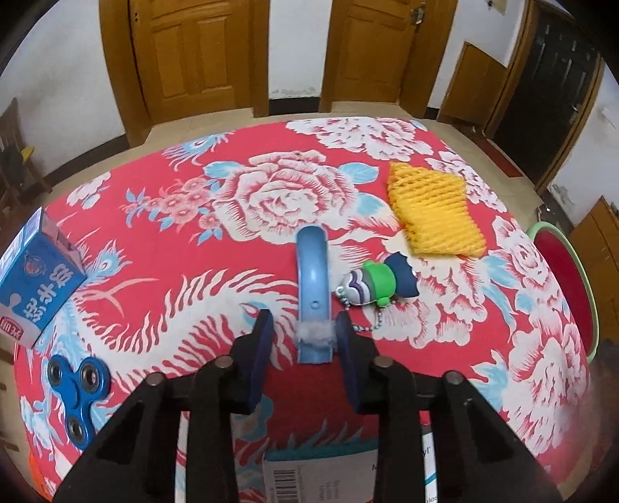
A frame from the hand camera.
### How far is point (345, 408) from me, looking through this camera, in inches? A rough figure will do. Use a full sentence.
The estimated depth of point (345, 408) from the camera is 4 in.

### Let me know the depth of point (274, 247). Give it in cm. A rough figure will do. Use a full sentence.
The range from the camera to point (274, 247) is 16 cm.

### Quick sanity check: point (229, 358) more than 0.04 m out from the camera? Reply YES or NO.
YES

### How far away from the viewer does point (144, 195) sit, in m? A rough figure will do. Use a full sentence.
From the viewpoint of this photo, point (144, 195) is 0.18 m away.

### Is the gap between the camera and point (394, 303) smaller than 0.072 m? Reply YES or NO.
NO

